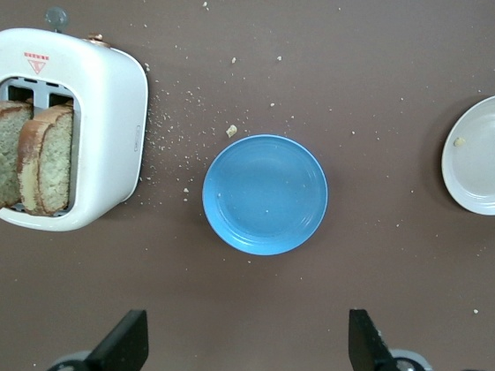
> Is there more horizontal room between the white toaster and the left edge of the photo than between it and the right edge?
1. no 2. yes
1.
> Suppose the white toaster were carried across to the other side of the gripper. Would the gripper then be to the left of it, as the camera sees it?
1. yes 2. no
1.
